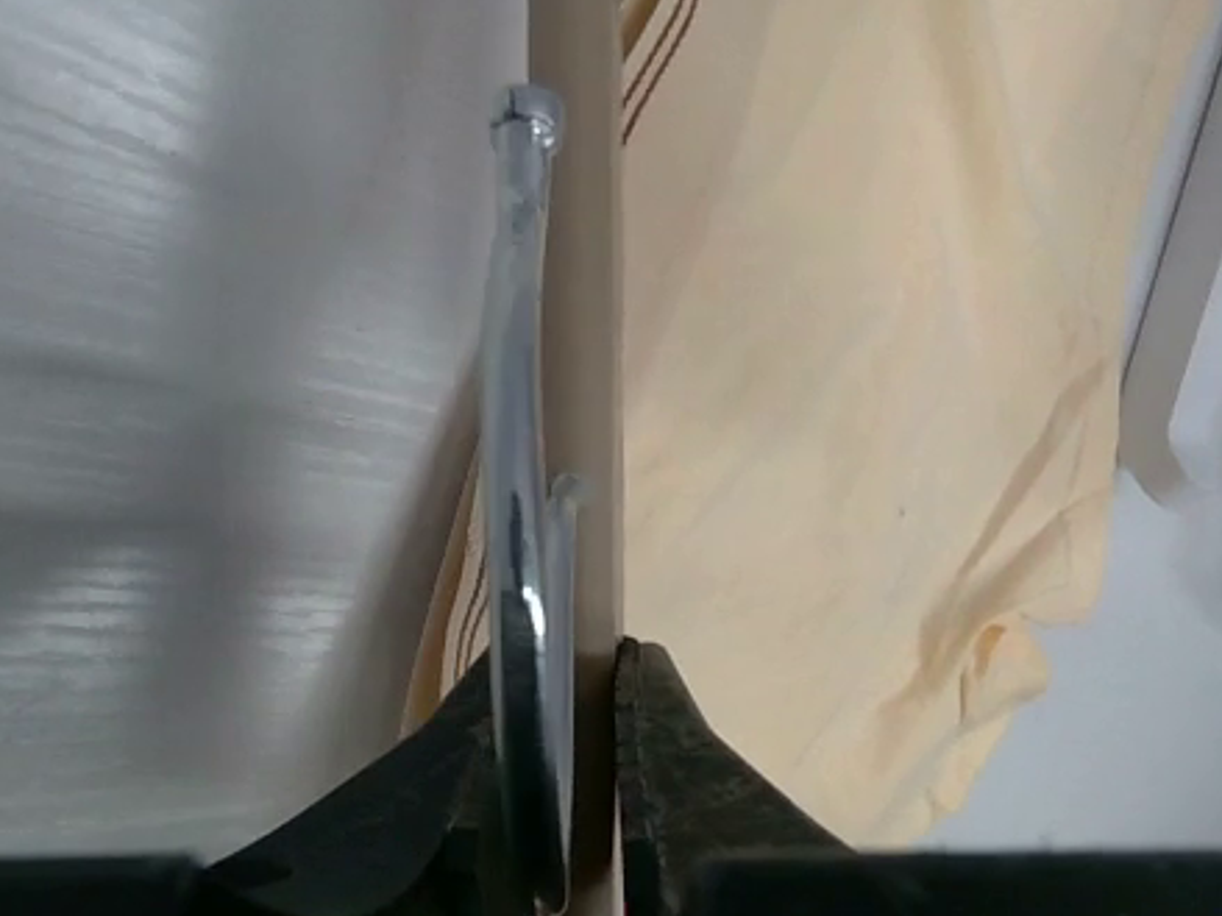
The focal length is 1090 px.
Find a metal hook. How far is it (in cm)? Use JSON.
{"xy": [530, 703], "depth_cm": 11.1}
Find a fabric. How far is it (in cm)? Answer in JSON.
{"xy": [906, 65], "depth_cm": 23.6}
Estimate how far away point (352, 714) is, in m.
0.192
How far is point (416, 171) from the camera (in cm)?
16.7
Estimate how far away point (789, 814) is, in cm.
8.7
